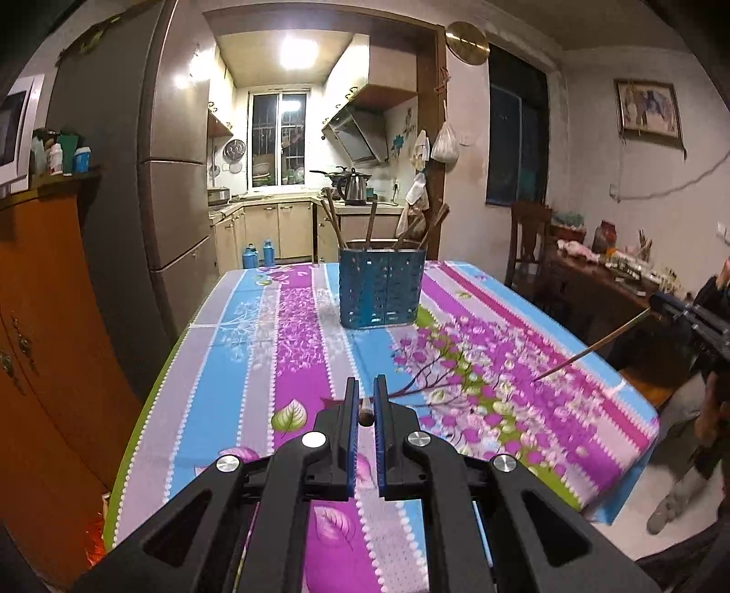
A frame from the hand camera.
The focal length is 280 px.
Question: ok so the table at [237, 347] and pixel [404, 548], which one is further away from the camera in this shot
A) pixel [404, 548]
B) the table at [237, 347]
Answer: B

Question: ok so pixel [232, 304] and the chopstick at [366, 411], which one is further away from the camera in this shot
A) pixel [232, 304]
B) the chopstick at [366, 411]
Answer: A

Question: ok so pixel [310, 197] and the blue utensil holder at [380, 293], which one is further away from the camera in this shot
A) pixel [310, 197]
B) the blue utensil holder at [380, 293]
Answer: A

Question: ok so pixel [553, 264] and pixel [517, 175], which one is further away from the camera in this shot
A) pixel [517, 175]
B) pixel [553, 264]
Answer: A

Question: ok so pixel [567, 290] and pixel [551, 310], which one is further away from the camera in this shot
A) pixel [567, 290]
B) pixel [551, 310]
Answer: B

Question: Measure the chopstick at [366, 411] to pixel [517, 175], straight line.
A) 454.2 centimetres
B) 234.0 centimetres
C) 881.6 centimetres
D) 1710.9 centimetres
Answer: B

